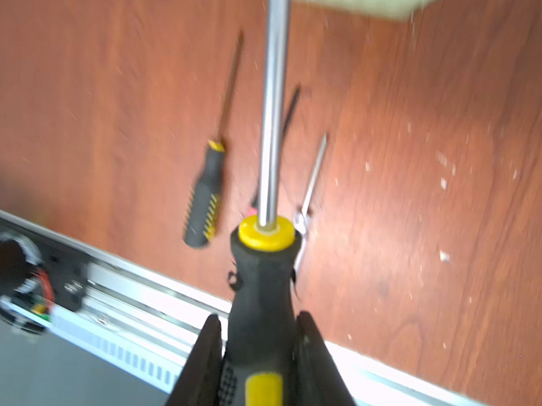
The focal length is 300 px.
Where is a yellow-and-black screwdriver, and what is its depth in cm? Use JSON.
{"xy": [206, 199], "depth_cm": 27.4}
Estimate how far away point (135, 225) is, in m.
0.325
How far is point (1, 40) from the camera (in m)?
0.346
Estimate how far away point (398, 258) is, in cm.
25.1
